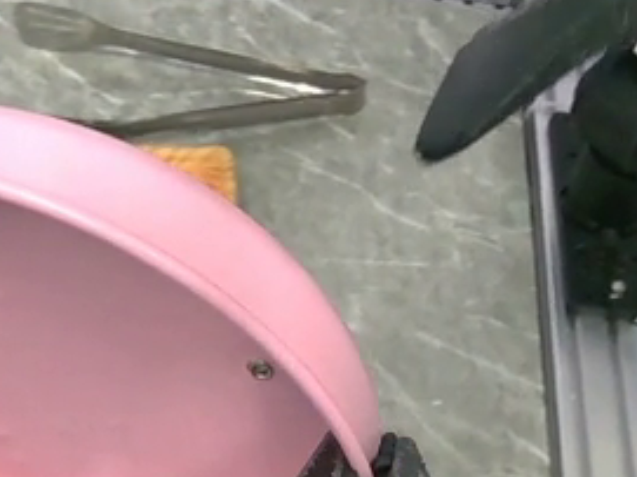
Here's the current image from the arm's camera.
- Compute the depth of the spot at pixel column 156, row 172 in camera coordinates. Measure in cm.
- ~11.6 cm
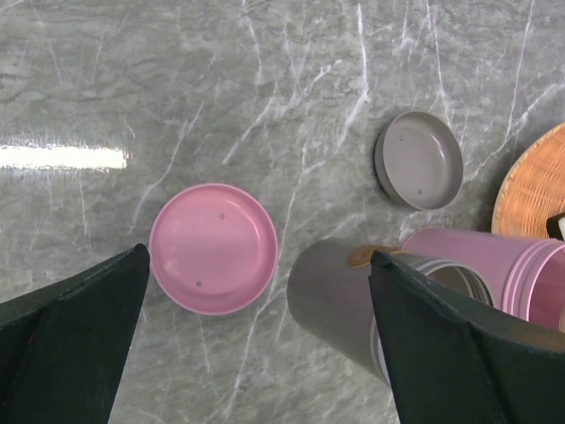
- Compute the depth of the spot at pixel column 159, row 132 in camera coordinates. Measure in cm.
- ~33.6 cm
